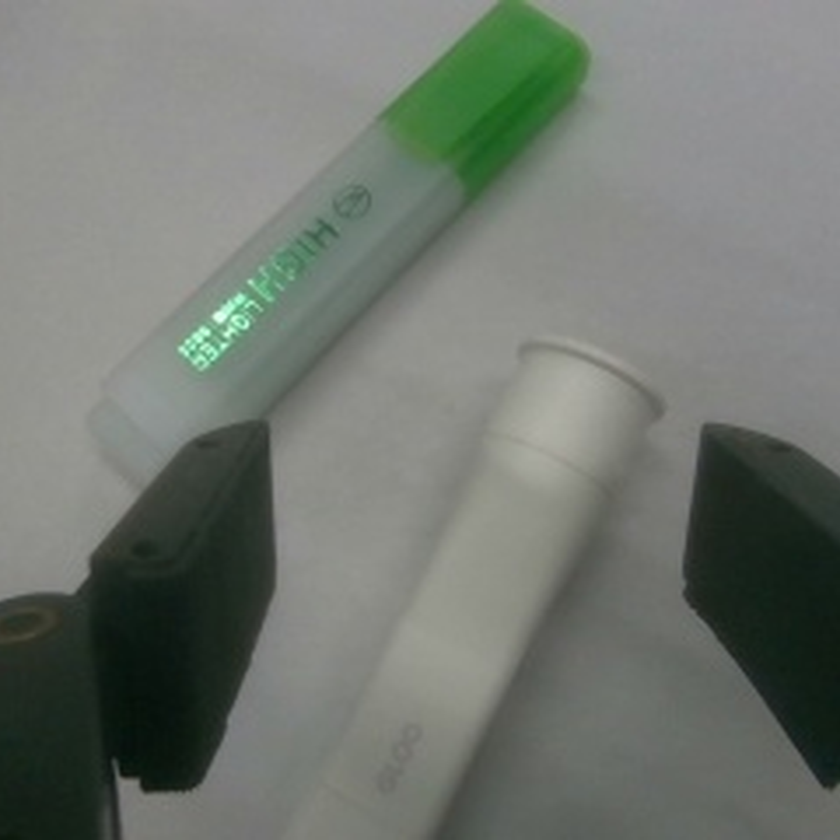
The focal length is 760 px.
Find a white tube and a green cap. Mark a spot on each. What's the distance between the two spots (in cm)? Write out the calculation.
White tube: pixel (579, 411), depth ≈ 11.7 cm
Green cap: pixel (491, 92), depth ≈ 14.5 cm
Difference across the image ≈ 6.2 cm
Depth difference = 14.5 − 11.7 = 2.8 cm
Distance = √(difference across the image² + depth difference²) = √(6.2² + 2.8²) = 6.8 cm
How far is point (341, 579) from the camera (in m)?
0.137
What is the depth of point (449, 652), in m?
0.110
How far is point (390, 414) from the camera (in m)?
0.145
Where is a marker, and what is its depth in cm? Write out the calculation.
Location: (257, 323)
Opposite edges: (296, 200), (382, 286)
Size in the image = √((382 − 296)² + (286 − 200)²) = 122 px
Physical size ≈ 2.3 cm
Depth = focal length × physical size ÷ size in the image = 760 × 2.3 ÷ 122 = 14.3 cm
